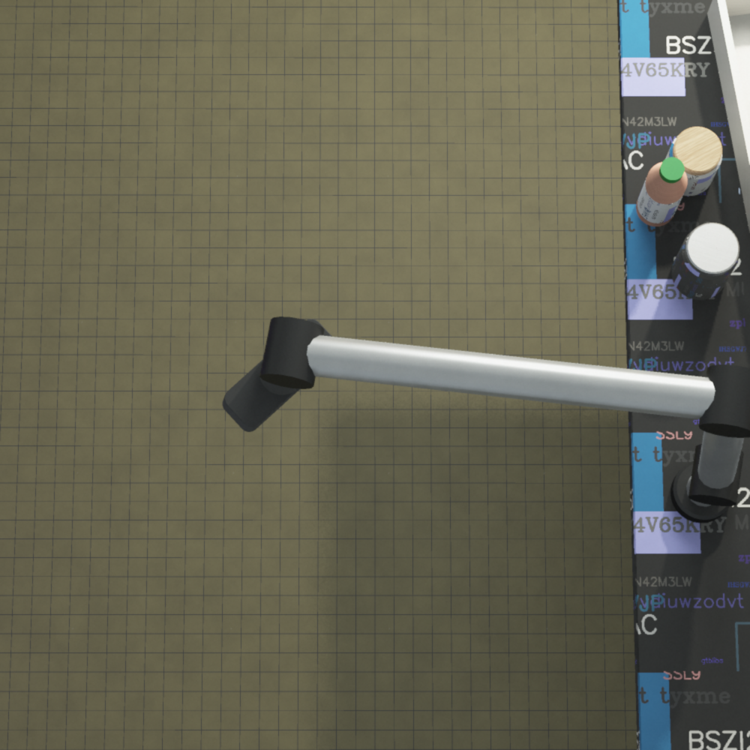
Operator: Test: the jar at (705,261) width greater than 0.047 metres? Yes or no?
Robot: Yes.
Operator: What's the camera depth reading for the jar at (705,261)?
Robot: 2.8 metres.
Operator: In the actual world, the jar at (705,261) is how far from the bottle at (661,192)?
Robot: 0.1 metres.
